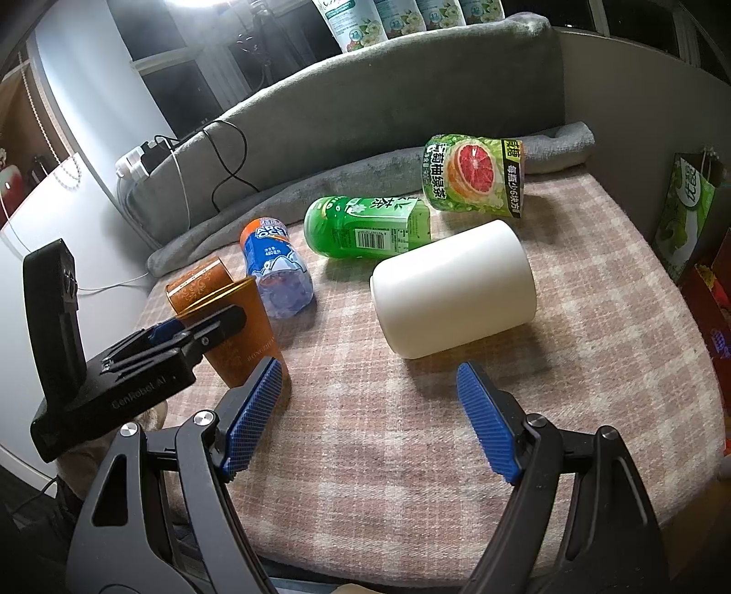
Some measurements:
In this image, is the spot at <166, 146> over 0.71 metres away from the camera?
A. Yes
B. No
B
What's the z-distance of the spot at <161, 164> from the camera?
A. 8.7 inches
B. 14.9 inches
B
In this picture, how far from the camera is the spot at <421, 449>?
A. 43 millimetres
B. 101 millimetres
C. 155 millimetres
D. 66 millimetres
C
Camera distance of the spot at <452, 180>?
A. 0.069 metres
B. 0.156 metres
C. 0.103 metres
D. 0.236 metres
D
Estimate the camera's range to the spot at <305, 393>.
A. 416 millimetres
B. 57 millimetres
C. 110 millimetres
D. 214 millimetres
D
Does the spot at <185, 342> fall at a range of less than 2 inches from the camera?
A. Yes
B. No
B
